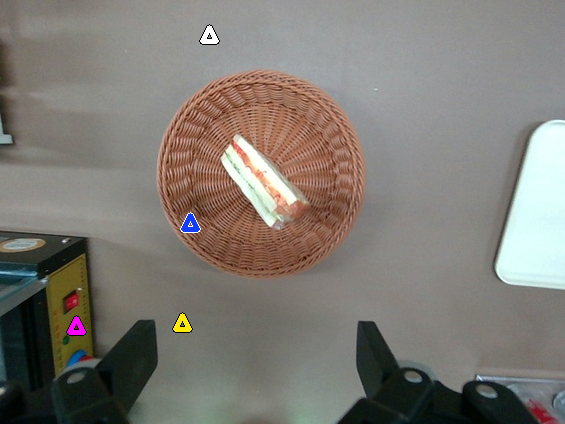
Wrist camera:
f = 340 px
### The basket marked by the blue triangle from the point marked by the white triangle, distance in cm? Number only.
27.4

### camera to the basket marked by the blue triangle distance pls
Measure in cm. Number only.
52.1

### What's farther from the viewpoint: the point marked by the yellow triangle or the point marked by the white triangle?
point marked by the yellow triangle

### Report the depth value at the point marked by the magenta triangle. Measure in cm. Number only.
53.8

